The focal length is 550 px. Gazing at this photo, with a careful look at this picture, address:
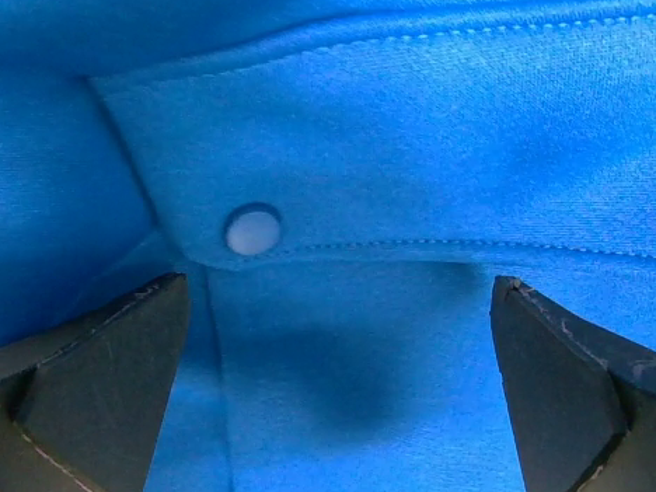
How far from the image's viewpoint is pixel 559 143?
0.419 feet

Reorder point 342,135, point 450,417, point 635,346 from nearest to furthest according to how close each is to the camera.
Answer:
1. point 635,346
2. point 342,135
3. point 450,417

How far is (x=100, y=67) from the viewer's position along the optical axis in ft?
0.356

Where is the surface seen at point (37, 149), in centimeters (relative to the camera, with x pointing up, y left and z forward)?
(1.8, 5.4, 10.4)

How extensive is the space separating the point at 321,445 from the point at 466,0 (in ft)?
0.463

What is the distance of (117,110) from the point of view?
118mm

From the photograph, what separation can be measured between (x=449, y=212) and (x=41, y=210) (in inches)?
3.64

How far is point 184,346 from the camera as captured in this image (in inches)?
6.45

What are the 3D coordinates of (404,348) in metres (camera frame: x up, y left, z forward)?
(-0.031, -0.024, 0.165)

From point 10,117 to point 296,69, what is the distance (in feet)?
0.180

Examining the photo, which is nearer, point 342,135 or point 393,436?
point 342,135

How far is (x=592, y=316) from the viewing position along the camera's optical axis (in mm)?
150

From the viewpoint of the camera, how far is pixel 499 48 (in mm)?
114

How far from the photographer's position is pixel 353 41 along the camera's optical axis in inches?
4.49

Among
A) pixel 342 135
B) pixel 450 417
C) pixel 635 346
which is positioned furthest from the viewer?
pixel 450 417

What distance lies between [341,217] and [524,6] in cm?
6.6

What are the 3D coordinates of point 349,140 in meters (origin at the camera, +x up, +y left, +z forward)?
(0.025, -0.006, 0.129)

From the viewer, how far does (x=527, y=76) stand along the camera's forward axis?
11.8cm

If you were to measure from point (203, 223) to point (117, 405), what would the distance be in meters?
0.049

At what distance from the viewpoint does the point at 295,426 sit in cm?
18.1

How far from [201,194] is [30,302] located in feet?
0.145

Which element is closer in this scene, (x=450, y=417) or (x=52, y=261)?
(x=52, y=261)

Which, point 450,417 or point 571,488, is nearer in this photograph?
point 571,488
